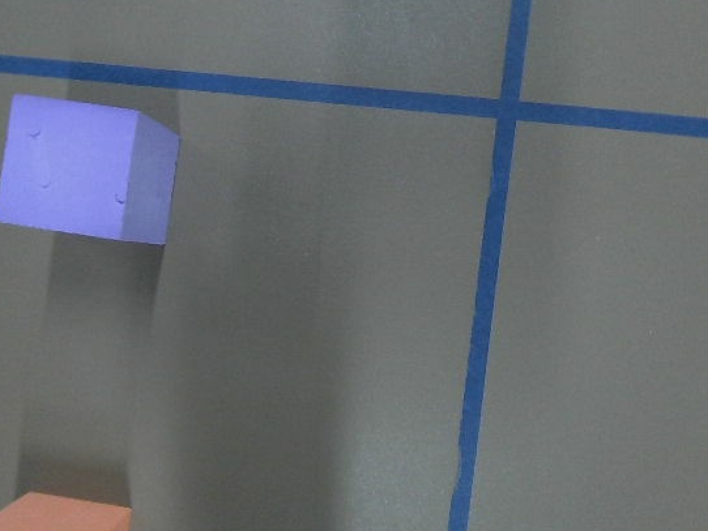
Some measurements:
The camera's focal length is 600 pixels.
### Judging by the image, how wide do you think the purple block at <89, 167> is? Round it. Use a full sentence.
The width across the purple block at <89, 167> works out to 8 centimetres.

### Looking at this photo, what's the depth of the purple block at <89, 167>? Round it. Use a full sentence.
Relative to the camera, the purple block at <89, 167> sits at a depth of 27 centimetres.

